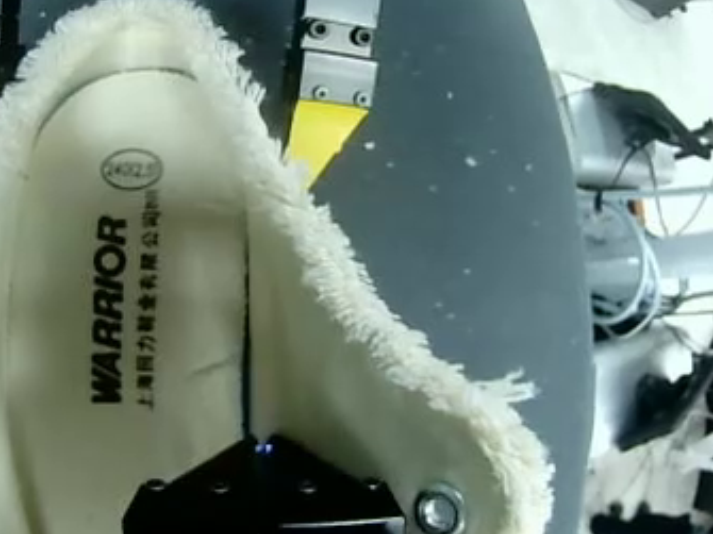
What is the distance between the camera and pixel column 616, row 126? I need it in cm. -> The depth is 85.0cm.
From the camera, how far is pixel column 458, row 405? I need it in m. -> Close to 0.072m.
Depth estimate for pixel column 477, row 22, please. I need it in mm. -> About 190mm from the camera.
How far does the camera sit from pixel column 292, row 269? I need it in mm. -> I'd estimate 93mm.
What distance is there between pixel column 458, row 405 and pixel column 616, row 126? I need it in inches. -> Roughly 40.3in.
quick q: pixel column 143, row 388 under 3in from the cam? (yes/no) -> No.
